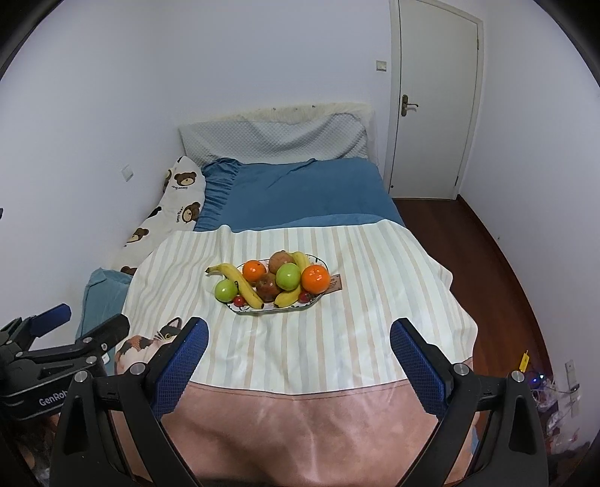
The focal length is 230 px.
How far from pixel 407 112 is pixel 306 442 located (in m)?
2.043

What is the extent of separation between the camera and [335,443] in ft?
0.999

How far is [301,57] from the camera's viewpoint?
1182mm

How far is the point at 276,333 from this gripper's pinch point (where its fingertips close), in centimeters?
38.3

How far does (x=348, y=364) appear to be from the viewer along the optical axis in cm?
39.5

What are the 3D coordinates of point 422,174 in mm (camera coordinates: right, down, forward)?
(1159, -750, 1859)

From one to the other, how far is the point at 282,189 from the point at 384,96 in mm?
1088

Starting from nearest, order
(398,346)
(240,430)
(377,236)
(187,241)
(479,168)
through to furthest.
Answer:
(398,346) → (240,430) → (377,236) → (187,241) → (479,168)

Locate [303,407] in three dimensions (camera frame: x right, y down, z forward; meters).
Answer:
(0.008, 0.284, 0.362)

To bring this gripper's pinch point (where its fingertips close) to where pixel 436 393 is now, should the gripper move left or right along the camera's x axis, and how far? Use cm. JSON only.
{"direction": "right", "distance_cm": 4.9}

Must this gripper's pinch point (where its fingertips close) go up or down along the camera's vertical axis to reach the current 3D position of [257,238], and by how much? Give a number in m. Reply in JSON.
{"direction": "up", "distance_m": 0.084}

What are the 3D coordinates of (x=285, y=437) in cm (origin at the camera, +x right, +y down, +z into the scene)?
(-2.5, 32.9, 32.0)

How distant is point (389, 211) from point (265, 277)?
931 millimetres

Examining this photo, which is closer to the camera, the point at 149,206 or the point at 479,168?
the point at 149,206

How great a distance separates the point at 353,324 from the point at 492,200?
77.66 inches

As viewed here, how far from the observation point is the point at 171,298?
0.542 meters

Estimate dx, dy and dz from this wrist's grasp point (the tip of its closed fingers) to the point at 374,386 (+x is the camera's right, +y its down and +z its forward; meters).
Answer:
(0.136, 0.206, 0.229)

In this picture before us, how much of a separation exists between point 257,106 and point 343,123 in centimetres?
65.8

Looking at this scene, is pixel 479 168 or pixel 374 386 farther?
pixel 479 168

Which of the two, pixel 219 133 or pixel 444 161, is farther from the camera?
pixel 444 161

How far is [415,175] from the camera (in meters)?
1.876

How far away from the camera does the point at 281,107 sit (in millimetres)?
1441

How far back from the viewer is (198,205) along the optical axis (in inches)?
52.99

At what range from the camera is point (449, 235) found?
1675 millimetres

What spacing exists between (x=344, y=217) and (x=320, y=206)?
0.572 metres

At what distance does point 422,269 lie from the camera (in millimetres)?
484

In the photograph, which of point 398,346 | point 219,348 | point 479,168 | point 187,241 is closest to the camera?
point 398,346
